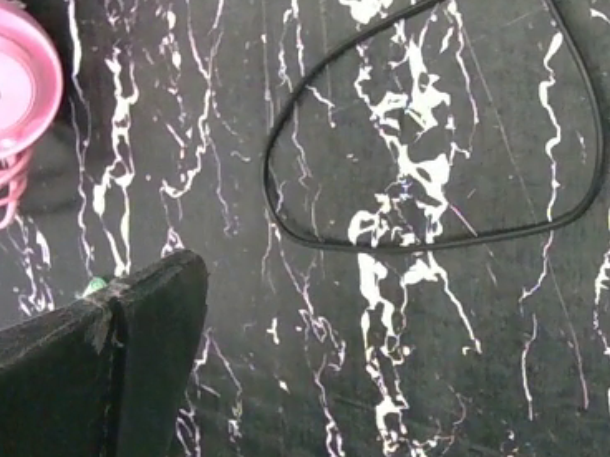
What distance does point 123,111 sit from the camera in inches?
18.29

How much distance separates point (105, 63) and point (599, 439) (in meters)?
0.35

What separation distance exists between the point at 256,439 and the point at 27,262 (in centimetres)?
24.0

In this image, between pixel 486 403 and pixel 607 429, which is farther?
pixel 486 403

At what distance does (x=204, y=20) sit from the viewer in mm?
398

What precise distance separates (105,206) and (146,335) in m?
0.39

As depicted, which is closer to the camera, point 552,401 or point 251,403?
point 552,401

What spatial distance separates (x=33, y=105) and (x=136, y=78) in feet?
0.23

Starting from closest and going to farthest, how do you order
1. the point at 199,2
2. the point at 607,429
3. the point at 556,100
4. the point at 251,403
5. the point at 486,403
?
the point at 556,100
the point at 607,429
the point at 486,403
the point at 199,2
the point at 251,403

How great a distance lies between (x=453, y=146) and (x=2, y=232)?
0.41 meters

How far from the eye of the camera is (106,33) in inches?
17.89

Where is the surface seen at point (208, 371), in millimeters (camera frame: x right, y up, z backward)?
(-58, -90, -483)

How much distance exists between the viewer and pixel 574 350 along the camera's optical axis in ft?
1.00

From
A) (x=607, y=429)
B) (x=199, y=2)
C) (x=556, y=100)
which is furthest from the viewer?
(x=199, y=2)

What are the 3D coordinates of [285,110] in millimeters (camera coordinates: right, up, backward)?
(-8, 61, -377)

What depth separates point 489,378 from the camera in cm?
34.0

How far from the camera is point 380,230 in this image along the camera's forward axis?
35.9 centimetres

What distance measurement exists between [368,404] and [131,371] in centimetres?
29.2

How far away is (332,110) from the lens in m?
0.36

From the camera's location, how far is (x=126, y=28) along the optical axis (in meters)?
0.44

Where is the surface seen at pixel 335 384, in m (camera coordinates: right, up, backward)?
(0.019, -0.087, -0.410)

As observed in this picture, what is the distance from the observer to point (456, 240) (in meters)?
0.33

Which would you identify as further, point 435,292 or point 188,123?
point 188,123
